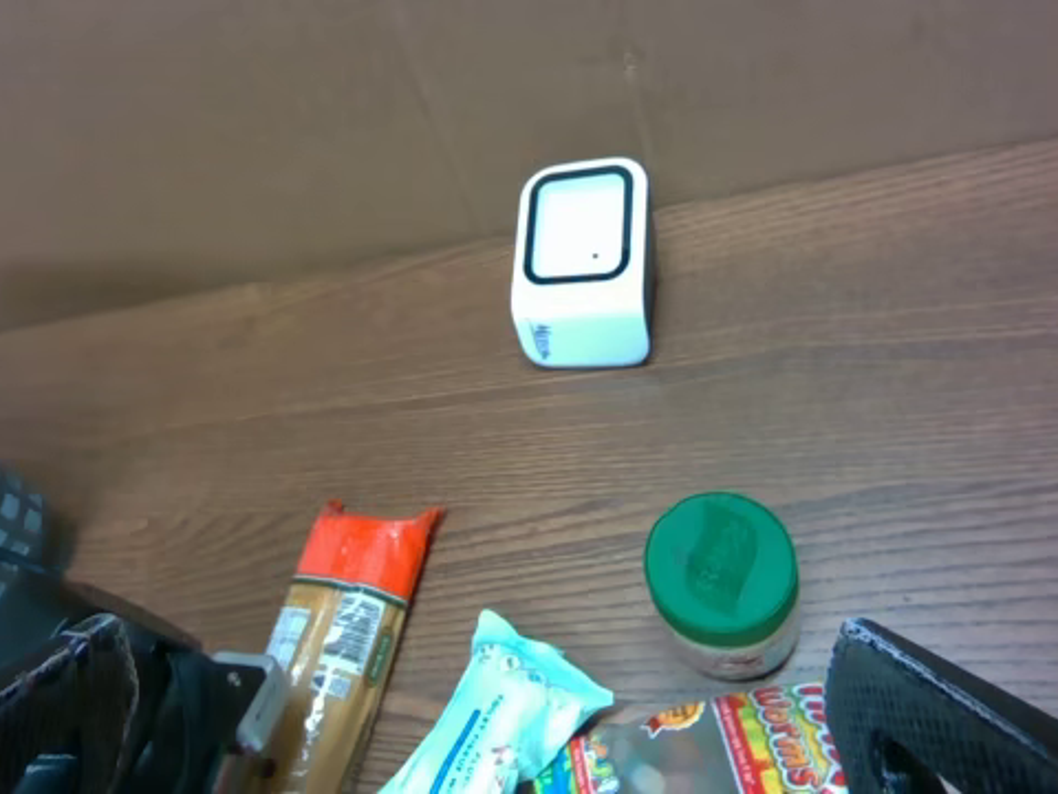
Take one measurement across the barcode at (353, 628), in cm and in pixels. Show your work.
Physical span ≈ 4.2 cm
Endpoints: (341, 666), (365, 595)
Span in pixels = √((365 − 341)² + (666 − 595)²) = 75 px
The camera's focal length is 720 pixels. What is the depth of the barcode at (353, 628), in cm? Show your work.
Depth = focal length × physical span / span in pixels = 720 × 4.2 / 75 = 40.3 cm
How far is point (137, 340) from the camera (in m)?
0.727
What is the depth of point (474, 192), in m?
0.589
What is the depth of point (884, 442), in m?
0.402
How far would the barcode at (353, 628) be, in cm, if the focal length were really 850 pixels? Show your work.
Depth = focal length × physical span / span in pixels = 850 × 4.2 / 75 = 47.6 cm
